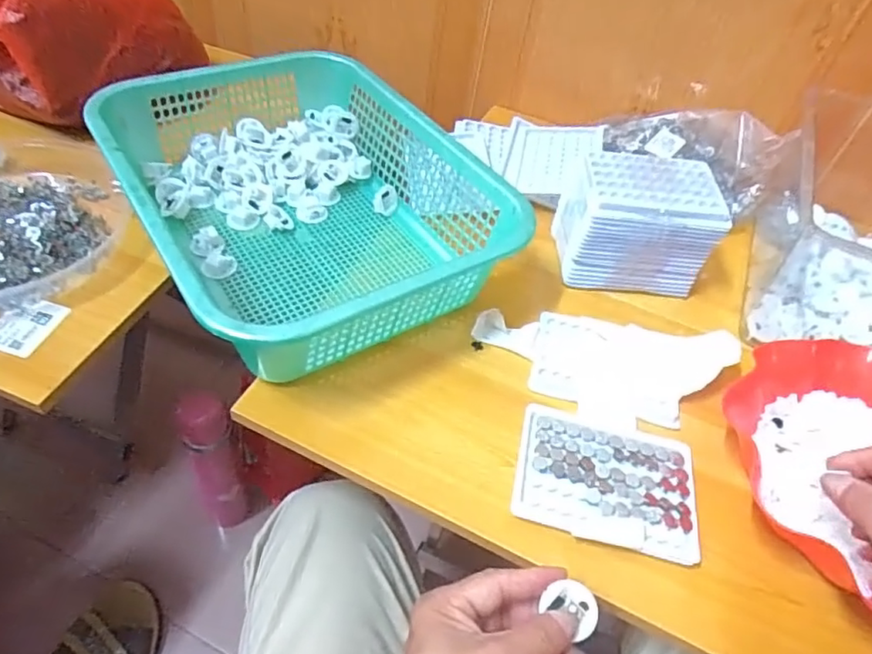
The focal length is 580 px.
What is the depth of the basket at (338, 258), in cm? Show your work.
Edges: (200, 66), (361, 352)
True span ≈ 32.4 cm
Apparent span = √((361 - 200)² + (352 - 66)²) = 328 px
Distance = focal length × true span / apparent span = 580 × 32.4 / 328 = 57.3 cm
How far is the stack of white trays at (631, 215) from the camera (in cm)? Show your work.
Edges: (552, 224), (733, 224)
True span ≈ 18.1 cm
Apparent span = 733 - 552 = 181 px
Distance = focal length × true span / apparent span = 580 × 18.1 / 181 = 58.0 cm
